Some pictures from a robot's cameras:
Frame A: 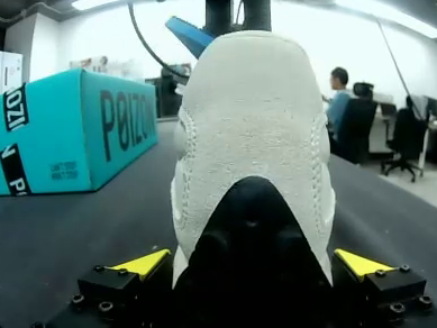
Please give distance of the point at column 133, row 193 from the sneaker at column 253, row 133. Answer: 0.2 m
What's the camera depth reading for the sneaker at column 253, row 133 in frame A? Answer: 0.1 m
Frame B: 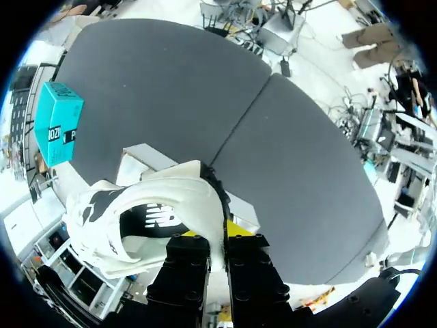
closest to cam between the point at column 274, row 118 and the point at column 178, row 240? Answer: The point at column 178, row 240
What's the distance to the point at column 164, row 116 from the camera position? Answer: 0.4 m
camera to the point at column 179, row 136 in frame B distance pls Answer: 0.4 m
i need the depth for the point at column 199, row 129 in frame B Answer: 0.4 m
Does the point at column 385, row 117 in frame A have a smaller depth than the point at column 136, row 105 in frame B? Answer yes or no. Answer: No
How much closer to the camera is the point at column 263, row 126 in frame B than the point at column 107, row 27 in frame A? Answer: 2.5 m
